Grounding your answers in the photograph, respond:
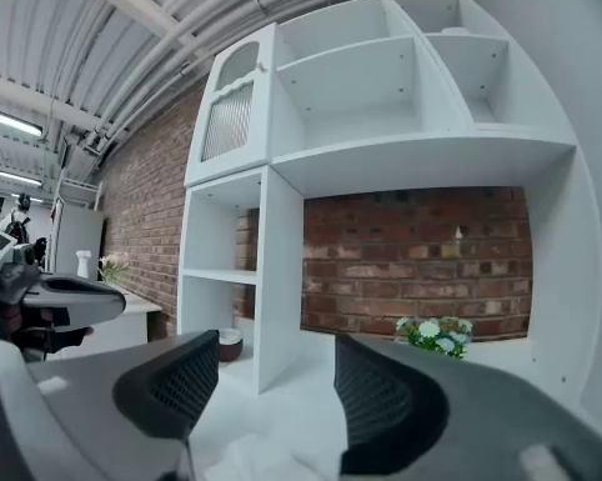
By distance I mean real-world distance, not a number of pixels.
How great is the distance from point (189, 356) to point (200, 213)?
1.794ft

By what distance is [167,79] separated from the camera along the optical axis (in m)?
1.062

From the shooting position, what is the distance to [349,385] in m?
0.080

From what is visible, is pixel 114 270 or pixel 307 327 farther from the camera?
pixel 114 270

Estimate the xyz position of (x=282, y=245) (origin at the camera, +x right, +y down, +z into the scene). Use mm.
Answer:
(-43, 12, 446)

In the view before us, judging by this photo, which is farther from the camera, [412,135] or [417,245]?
[417,245]

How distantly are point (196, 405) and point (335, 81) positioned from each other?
0.705 m

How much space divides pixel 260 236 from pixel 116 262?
957 mm

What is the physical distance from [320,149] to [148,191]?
58.64 inches

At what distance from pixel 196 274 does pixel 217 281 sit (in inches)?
6.10

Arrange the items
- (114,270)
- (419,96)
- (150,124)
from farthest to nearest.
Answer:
(150,124) > (114,270) > (419,96)

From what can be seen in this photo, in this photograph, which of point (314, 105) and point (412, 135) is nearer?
point (412, 135)

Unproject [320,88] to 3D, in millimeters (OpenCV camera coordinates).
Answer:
(73, -473, 498)

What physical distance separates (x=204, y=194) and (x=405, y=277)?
2.171 ft

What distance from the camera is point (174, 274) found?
0.924 m

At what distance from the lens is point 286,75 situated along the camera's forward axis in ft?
1.469

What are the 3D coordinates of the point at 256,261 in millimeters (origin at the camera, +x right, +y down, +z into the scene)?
(-176, 85, 733)

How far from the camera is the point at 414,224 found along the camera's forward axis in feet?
1.826

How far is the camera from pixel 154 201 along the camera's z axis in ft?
3.635

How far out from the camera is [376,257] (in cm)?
58.6

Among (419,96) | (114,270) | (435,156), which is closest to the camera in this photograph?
(435,156)

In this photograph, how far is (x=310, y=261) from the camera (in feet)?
2.162

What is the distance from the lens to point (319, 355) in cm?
52.0
